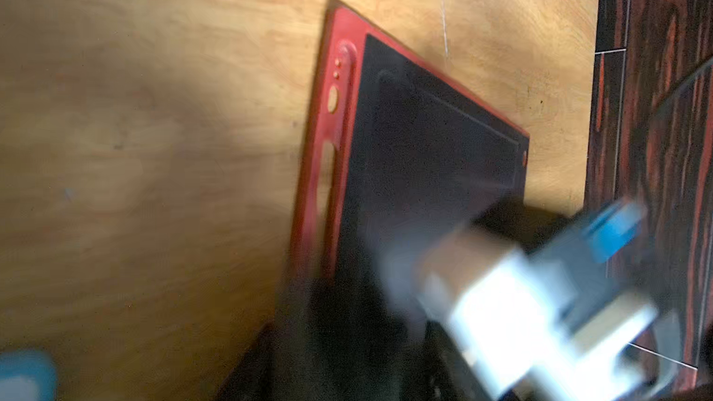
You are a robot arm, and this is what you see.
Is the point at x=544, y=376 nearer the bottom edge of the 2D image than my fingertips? Yes.
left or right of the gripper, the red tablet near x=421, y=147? Right.
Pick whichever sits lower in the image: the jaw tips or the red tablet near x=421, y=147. The jaw tips.
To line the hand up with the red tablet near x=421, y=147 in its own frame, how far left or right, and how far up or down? 1.4 in to the right and 1.1 in up.
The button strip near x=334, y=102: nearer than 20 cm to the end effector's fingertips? Yes.
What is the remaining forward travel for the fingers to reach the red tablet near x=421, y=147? 2.7 in.
